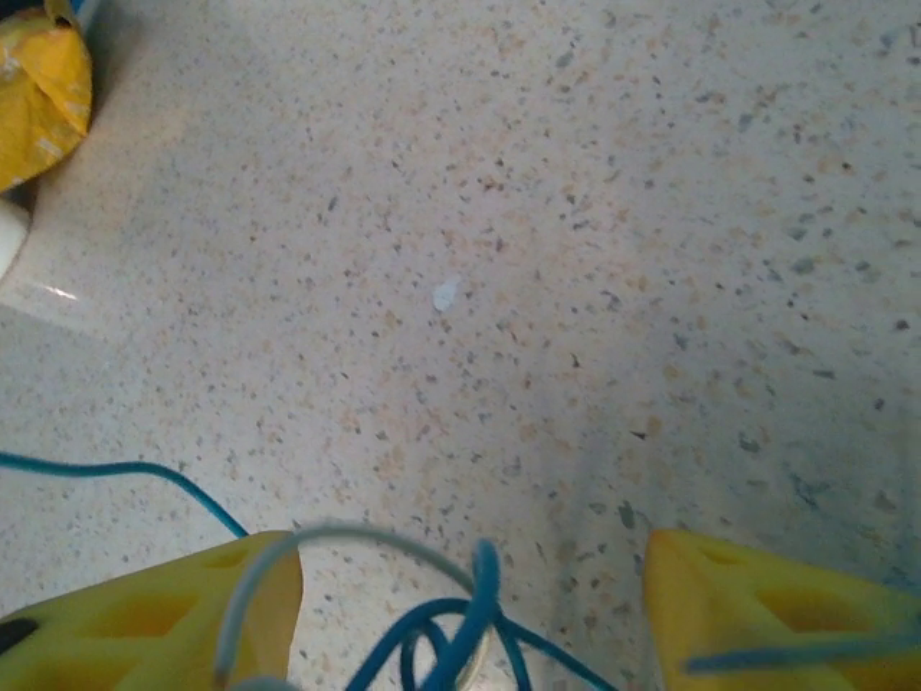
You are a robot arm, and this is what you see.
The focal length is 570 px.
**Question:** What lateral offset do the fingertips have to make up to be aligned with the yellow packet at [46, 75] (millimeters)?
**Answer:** Left: 232mm

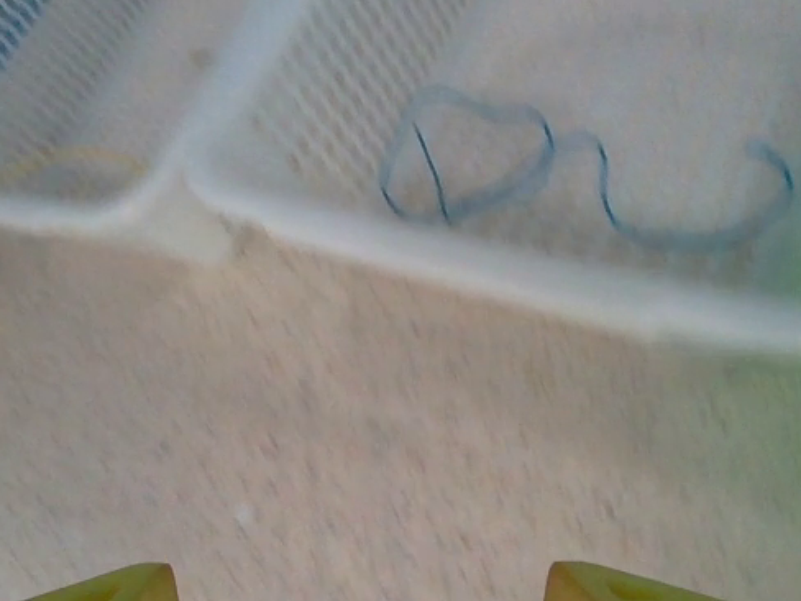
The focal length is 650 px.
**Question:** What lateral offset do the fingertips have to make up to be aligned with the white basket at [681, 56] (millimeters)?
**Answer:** Right: 164mm

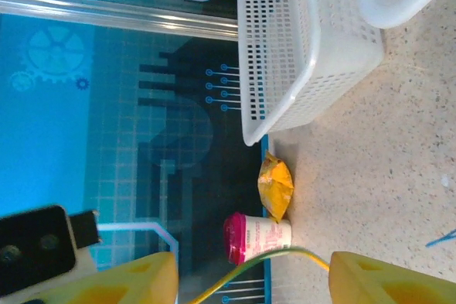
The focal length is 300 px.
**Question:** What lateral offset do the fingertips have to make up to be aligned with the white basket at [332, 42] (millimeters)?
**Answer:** Right: 73mm

